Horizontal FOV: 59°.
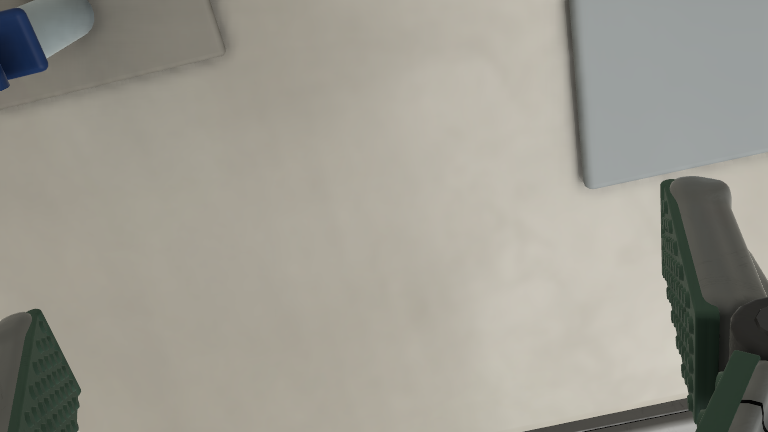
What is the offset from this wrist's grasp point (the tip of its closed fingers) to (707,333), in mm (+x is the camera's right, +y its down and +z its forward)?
(58, 2, -48)

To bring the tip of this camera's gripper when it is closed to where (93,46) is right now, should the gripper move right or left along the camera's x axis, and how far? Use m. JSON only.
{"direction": "left", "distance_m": 0.109}

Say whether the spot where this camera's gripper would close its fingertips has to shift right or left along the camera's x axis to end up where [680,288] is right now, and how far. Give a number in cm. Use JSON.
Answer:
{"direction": "right", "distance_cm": 5.9}

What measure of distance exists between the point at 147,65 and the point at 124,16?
20 mm

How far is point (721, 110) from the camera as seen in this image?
29.8 cm

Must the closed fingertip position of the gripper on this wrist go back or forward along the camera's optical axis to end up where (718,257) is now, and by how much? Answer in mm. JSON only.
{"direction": "back", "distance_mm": 39}

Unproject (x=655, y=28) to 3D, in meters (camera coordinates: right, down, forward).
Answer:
(0.111, -0.077, 0.280)

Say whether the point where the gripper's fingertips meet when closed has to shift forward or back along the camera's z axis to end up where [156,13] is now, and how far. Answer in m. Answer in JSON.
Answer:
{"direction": "forward", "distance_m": 0.109}

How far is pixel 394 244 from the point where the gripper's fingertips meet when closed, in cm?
16.7

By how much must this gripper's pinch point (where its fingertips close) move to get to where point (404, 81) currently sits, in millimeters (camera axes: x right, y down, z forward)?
(15, -74, 133)

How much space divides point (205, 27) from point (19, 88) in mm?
80

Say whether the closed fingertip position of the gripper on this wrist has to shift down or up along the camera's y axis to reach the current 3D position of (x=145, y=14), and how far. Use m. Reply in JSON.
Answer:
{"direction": "up", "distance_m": 0.095}

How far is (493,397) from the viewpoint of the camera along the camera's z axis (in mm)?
369

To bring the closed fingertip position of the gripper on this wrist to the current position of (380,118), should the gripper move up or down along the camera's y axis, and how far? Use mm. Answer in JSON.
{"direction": "up", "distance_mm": 59}

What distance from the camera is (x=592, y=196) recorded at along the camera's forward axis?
32.1cm

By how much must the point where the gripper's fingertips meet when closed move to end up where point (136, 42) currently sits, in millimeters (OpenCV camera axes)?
(-92, -85, 113)

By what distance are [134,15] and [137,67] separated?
0.067 ft

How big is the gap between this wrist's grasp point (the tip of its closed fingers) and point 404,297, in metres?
0.18

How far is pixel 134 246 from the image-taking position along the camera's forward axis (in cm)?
31.5

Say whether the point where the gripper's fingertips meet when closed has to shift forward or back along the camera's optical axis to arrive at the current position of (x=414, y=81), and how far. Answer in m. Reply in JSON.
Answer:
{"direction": "forward", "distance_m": 0.133}
